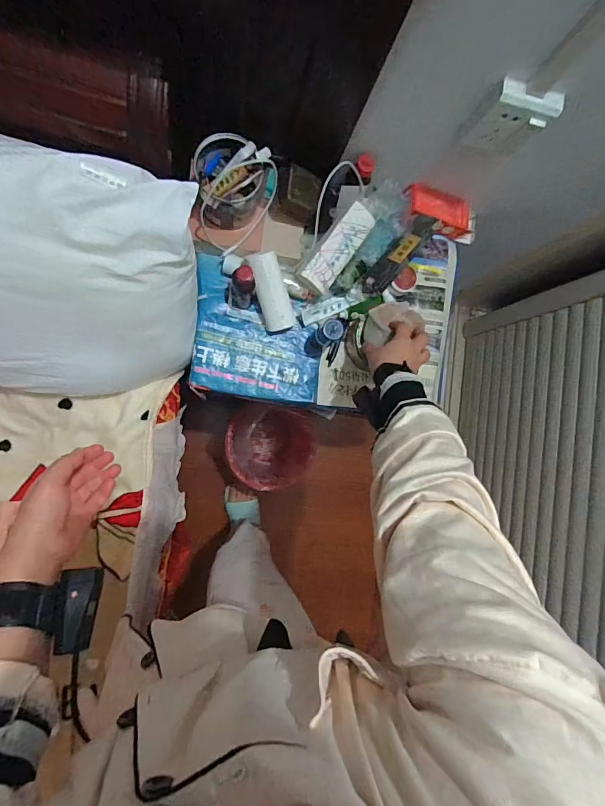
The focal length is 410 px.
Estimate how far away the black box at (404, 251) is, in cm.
70.8
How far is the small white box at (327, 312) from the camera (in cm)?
72.9
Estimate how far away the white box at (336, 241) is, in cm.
67.7
